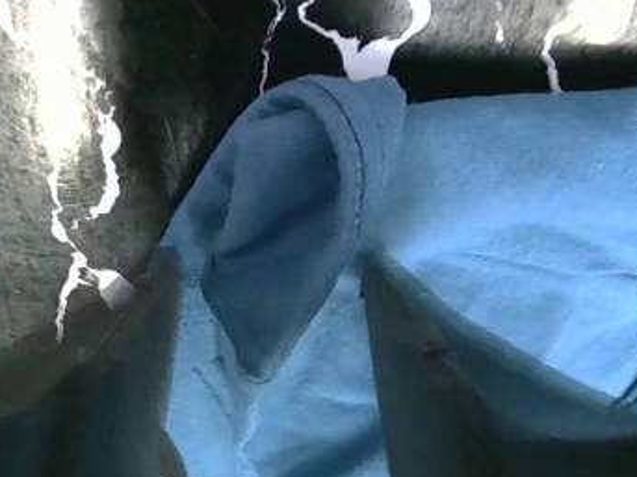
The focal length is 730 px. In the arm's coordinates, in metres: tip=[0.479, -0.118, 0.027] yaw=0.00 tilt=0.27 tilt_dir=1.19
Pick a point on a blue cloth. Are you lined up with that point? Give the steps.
Blue cloth: pixel (595, 227)
Going straight down, the gripper lands at: (272, 262)
Error right in the picture ≈ 0.063 m
Error up in the picture ≈ 0.012 m
Picture right, in the arm's axes = (cos(yaw), sin(yaw)) = (cos(0.00), sin(0.00)) = (1.000, 0.000)
Picture up, in the arm's axes = (-sin(yaw), cos(yaw)) = (0.000, 1.000)
Move = error right × picture right + error up × picture up = 0.063 × (1.000, 0.000) + 0.012 × (0.000, 1.000) = (0.063, 0.012) m
Goal = tip + move = (0.479, -0.118) + (0.063, 0.012) = (0.542, -0.106) m
Distance to move = √(0.063² + 0.012²) = 0.064 m
Lined up (within 0.02 m)? 0.064 ≥ 0.02, so no
